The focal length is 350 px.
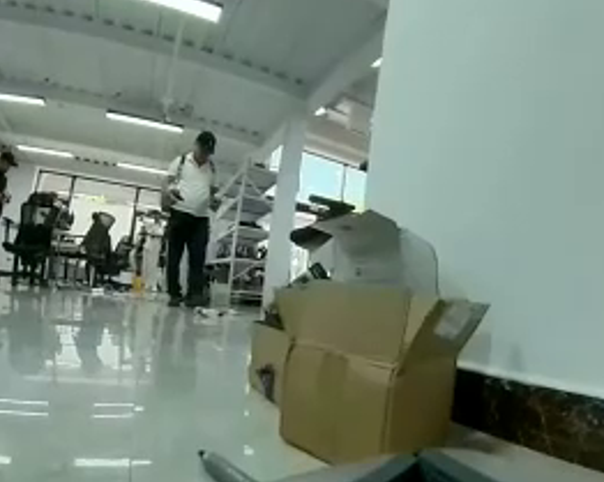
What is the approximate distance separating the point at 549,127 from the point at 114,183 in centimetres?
705.9

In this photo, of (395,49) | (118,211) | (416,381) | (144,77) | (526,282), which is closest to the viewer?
(416,381)

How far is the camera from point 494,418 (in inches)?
17.35

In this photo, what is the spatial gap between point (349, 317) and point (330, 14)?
392.3 cm

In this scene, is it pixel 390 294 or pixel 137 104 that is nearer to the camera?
pixel 390 294

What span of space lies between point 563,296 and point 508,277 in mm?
105

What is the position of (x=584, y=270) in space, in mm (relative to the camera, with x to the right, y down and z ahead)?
(378, 35, 368)

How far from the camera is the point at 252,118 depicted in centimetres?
582.7

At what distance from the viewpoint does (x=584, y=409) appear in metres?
0.317

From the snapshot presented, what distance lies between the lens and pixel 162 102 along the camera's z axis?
5.571 m

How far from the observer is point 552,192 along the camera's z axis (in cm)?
43.2

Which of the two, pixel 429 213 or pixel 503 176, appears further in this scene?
pixel 429 213

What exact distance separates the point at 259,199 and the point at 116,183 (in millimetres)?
3085

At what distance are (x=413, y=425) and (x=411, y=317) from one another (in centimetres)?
13.9

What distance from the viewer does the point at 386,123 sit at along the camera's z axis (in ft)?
2.934

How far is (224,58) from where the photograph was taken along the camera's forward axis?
14.523 ft

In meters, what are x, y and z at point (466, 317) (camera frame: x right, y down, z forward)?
(0.183, 0.086, 0.356)

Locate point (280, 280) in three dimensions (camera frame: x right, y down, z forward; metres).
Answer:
(-0.301, 0.522, 4.791)

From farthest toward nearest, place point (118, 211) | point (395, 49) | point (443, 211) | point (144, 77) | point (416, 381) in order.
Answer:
point (118, 211), point (144, 77), point (395, 49), point (443, 211), point (416, 381)

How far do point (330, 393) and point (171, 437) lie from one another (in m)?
0.274

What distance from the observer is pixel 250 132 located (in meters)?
6.165

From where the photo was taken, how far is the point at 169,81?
4601 millimetres

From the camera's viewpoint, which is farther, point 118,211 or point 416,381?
point 118,211
